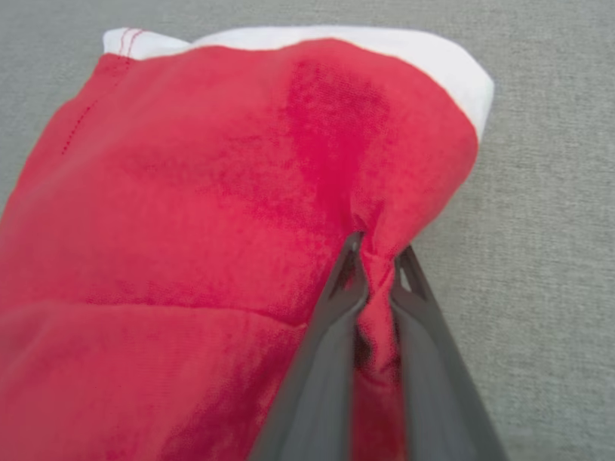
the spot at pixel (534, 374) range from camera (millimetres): 116
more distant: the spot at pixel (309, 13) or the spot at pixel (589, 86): spot at pixel (309, 13)
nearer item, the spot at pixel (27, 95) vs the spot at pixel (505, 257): spot at pixel (505, 257)
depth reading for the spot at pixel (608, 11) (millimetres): 167
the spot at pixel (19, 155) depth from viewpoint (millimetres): 198
